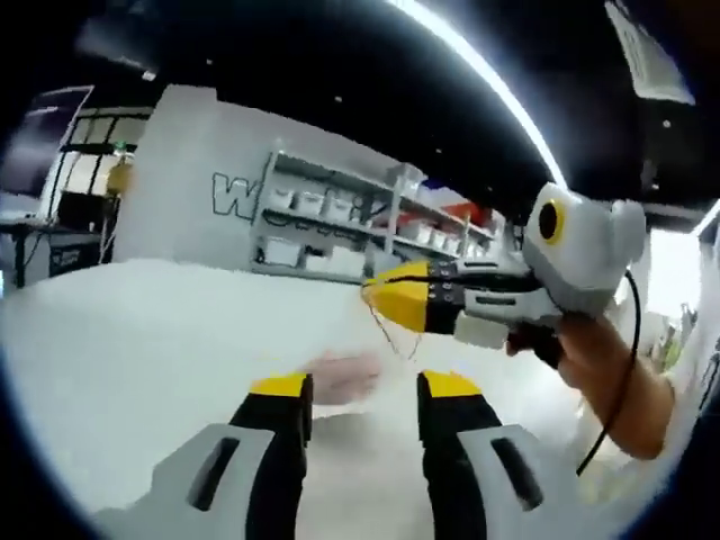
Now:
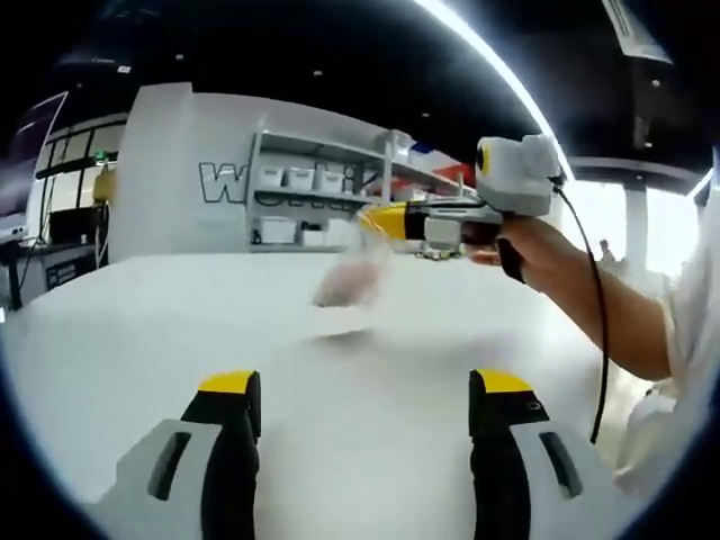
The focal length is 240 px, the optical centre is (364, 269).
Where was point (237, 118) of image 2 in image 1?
[256, 134]
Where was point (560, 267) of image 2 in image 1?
moved
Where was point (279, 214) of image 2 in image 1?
[285, 235]
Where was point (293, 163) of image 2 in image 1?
[304, 187]
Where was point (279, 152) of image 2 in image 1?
[292, 174]
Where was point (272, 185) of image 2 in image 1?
[281, 206]
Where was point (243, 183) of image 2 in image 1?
[253, 200]
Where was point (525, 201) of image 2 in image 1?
moved
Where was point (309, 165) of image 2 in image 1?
[320, 191]
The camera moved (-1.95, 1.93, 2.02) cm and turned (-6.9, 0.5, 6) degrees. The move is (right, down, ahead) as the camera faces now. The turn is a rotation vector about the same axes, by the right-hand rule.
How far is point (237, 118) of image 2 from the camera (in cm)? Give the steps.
In image 1: (256, 134)
Lens distortion: too large to triangulate
Depth by eye ≈ 213.7 cm
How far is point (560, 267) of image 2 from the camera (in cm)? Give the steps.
In image 1: it moved, so can't triangulate
Depth by eye ≈ 16.4 cm
